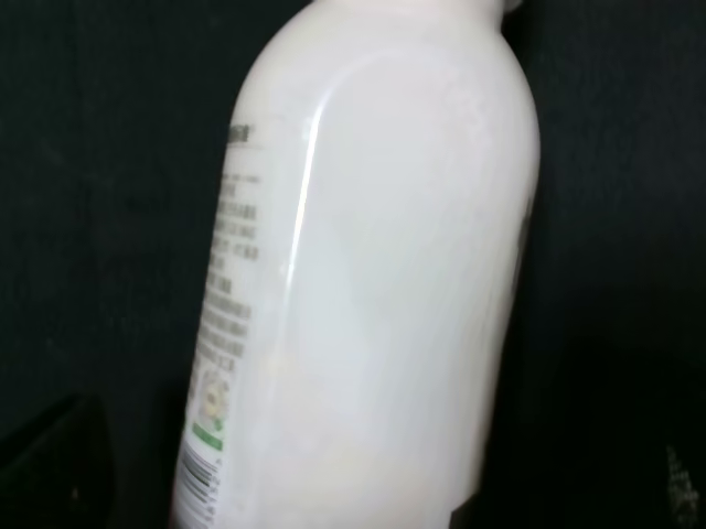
<question>From the camera, how far is the spot at <548, 63> (m)?</question>
<answer>0.165 meters</answer>
<question>At what distance from the camera does the spot at <128, 355> appear (m)?</question>
<answer>0.156 meters</answer>
<question>If I'm looking through this camera, how far away is the spot at <33, 137> (m)?</question>
<answer>0.152 meters</answer>
<question>what is distance between the spot at <128, 355> and the spot at <686, 148>
(in m)</question>
<answer>0.146 meters</answer>
<question>Estimate, in the real 3D scene, the distance from the spot at <548, 63> to the spot at <104, 225>. (in m)</question>
<answer>0.113 meters</answer>
<question>Give me the depth of the spot at <145, 367>. (in m)</question>
<answer>0.157 meters</answer>
<question>Depth to the spot at <686, 148>, please. (in m)</question>
<answer>0.171 meters</answer>
<question>Checking: how far is the spot at <104, 225> from my camera right now (m)?</question>
<answer>0.154 meters</answer>
